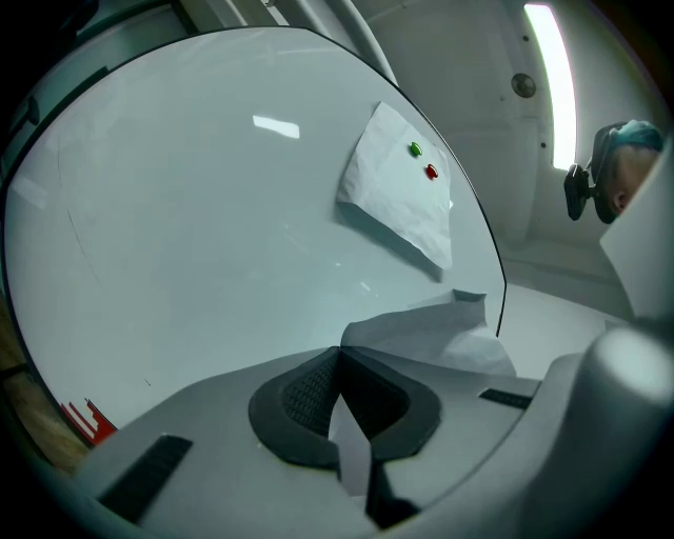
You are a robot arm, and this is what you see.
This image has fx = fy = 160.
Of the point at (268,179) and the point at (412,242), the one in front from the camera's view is the point at (268,179).
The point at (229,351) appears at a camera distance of 9.8 centimetres.
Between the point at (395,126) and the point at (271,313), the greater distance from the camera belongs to the point at (395,126).
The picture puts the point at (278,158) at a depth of 13.0 centimetres.
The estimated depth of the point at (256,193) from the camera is 11.9 centimetres.
